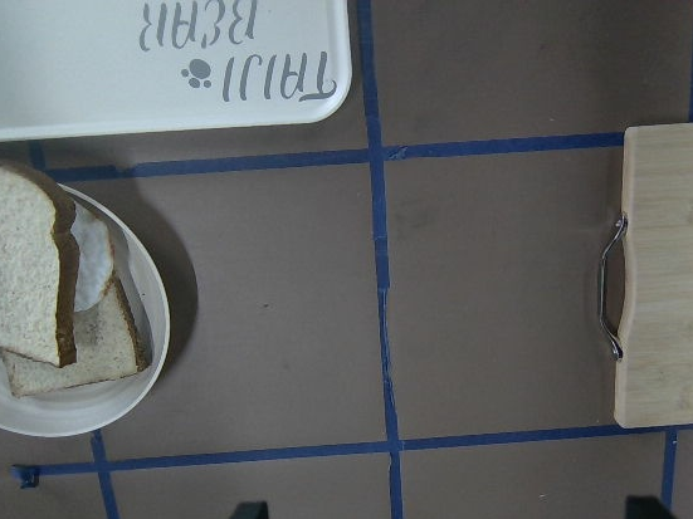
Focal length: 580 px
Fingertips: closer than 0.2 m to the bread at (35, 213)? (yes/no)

no

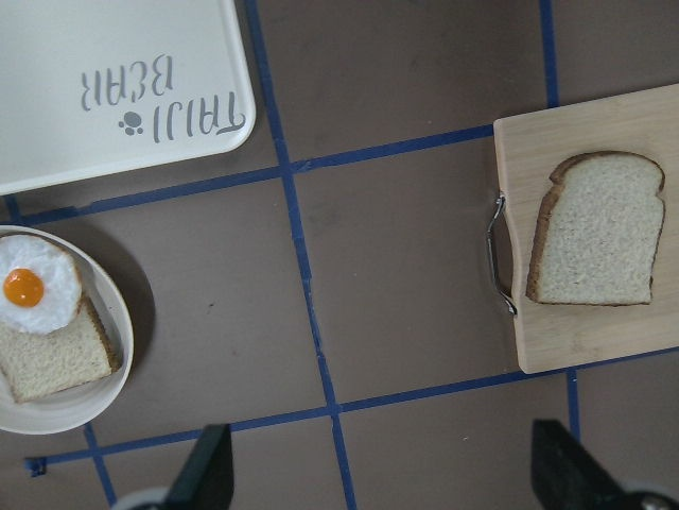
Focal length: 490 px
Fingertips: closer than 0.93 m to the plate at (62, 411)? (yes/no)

yes

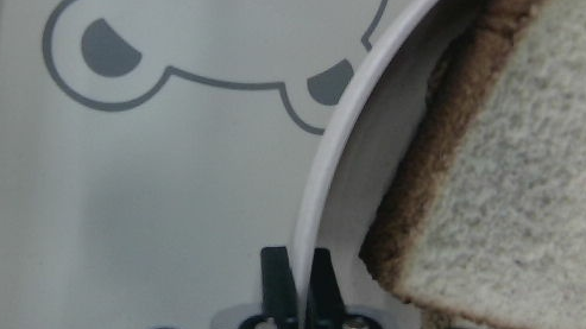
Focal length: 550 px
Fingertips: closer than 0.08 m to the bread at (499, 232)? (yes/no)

yes

